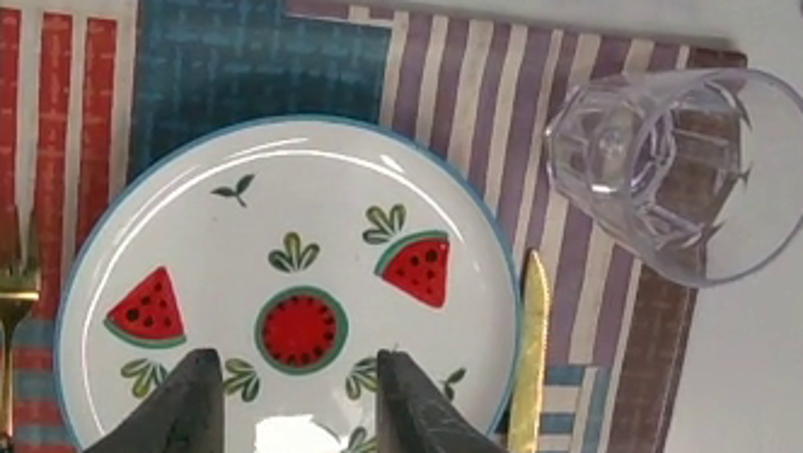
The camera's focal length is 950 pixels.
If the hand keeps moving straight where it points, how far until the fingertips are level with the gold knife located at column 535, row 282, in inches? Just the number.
7.6
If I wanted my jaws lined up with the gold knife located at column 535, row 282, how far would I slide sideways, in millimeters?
110 to the right
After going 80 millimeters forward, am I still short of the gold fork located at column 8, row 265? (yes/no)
yes
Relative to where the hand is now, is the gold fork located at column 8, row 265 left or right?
left
